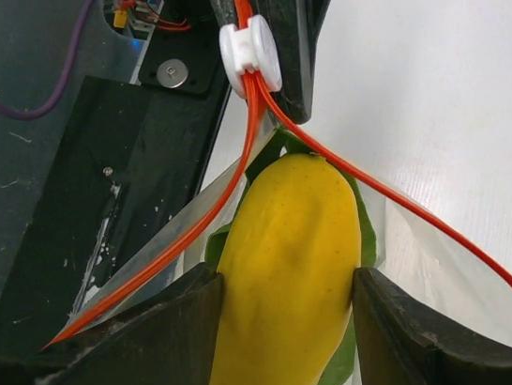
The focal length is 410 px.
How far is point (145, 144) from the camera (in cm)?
36.6
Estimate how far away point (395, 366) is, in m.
0.091
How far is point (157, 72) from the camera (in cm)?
37.5
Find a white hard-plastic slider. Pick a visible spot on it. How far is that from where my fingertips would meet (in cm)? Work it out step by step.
Where the fingertips would meet: pixel (286, 273), depth ≈ 14.9 cm
White hard-plastic slider: pixel (248, 47), depth ≈ 9.7 cm
Forward = object depth - fingertip depth = 9.7 - 14.9 = -5.2 cm
Right of the fingertips ≈ -0.8 cm
Down from the fingertips ≈ -6.1 cm
Distance = √(forward² + right² + down²) = √((-5.2)² + (-0.8)² + (-6.1)²) = 8.1 cm
